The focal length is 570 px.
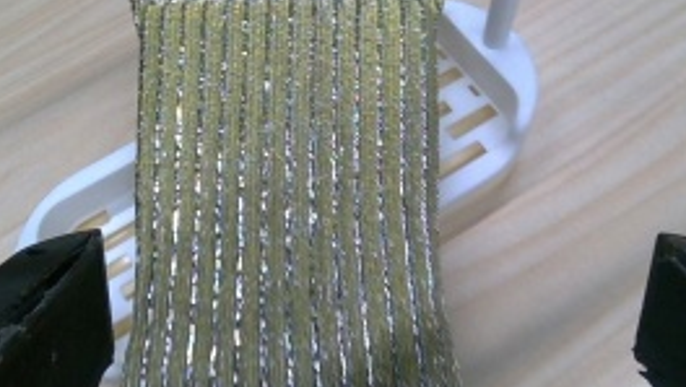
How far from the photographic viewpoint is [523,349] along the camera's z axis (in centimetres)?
16.5

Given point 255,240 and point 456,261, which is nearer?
point 255,240

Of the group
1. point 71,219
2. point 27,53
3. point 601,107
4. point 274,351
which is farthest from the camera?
point 27,53

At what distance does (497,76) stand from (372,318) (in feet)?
0.279

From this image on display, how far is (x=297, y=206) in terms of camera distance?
0.144m

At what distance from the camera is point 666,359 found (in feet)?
0.283

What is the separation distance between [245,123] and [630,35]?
144 millimetres

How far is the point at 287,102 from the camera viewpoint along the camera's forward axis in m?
0.151

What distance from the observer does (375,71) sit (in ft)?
0.505

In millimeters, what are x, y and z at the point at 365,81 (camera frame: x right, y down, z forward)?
(6, -30, 153)

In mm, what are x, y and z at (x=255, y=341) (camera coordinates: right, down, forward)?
(-21, 36, 135)

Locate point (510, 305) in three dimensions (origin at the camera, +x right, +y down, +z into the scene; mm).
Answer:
(50, 34, 171)

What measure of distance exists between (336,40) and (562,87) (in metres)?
0.089

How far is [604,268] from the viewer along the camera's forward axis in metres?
0.173

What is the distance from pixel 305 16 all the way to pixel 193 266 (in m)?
0.074

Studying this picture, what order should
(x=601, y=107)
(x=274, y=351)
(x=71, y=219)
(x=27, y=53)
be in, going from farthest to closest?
(x=27, y=53), (x=601, y=107), (x=71, y=219), (x=274, y=351)

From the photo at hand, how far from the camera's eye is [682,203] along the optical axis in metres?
0.180

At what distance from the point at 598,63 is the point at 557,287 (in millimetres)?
83

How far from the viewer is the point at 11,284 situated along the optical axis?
72 millimetres

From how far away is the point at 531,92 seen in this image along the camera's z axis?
16.9 centimetres

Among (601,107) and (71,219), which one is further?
(601,107)

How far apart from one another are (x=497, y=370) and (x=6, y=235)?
170 mm

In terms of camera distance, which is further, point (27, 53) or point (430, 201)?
point (27, 53)
